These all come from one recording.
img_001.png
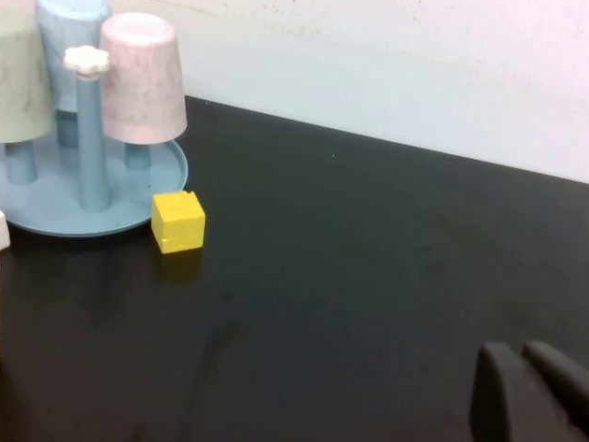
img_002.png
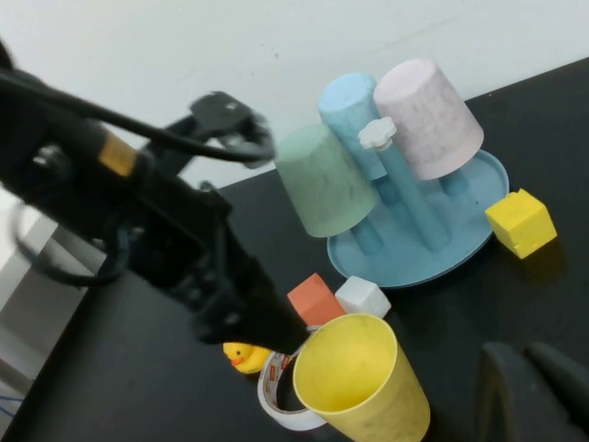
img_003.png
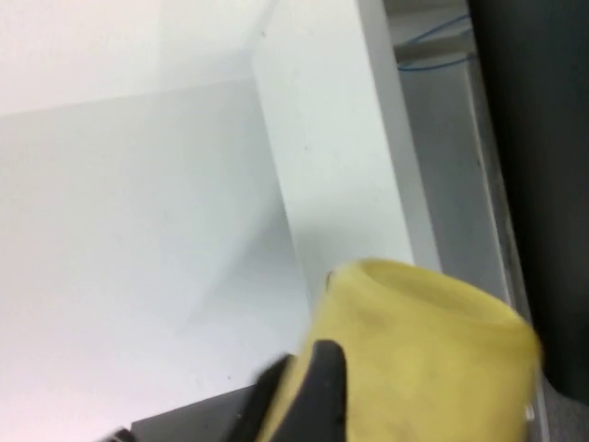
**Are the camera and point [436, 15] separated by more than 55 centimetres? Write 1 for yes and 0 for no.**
1

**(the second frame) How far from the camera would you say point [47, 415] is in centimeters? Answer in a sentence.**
Point [47, 415] has a depth from the camera of 63.5 centimetres.

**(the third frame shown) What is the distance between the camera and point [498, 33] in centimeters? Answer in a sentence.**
The distance from the camera to point [498, 33] is 58.6 centimetres.

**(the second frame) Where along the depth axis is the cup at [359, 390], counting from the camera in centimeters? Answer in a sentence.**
The cup at [359, 390] has a depth from the camera of 37.9 centimetres.

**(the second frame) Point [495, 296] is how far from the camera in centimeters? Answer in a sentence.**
Along the camera's viewing axis, point [495, 296] is 42.0 centimetres out.

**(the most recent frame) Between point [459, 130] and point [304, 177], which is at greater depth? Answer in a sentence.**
Between point [459, 130] and point [304, 177], the greater distance from the camera belongs to point [459, 130].

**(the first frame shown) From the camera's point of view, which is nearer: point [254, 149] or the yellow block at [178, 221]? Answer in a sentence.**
Weighing point [254, 149] against the yellow block at [178, 221] for camera distance, the nearer is the yellow block at [178, 221].

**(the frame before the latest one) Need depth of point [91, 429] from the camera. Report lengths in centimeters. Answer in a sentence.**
Point [91, 429] sits 57.3 centimetres from the camera.

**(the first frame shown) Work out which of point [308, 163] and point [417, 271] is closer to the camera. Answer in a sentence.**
In the depth comparison of point [308, 163] and point [417, 271], the closer one is point [417, 271].

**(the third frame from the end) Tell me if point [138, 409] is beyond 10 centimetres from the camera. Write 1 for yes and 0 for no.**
1

